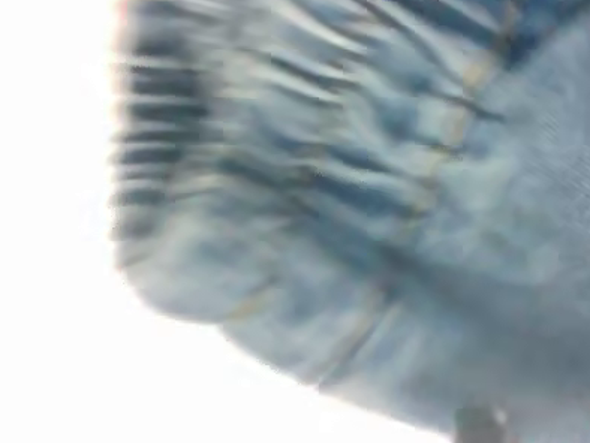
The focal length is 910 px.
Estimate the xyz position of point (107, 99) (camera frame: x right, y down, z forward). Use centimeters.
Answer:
(-4.7, -3.1, 23.5)

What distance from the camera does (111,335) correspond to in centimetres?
25.5

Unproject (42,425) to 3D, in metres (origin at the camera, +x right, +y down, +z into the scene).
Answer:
(-0.071, 0.058, 0.266)

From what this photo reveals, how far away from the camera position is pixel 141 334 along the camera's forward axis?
0.831ft

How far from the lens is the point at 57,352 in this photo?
0.26 m

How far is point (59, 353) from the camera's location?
259 millimetres

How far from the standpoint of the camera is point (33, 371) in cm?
26.2

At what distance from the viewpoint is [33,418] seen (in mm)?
266

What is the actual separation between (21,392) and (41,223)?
0.168ft

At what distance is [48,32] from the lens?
0.23 m

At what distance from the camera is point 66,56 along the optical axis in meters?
0.23

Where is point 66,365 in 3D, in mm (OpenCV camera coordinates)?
(-63, 40, 260)

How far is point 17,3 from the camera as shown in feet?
0.77
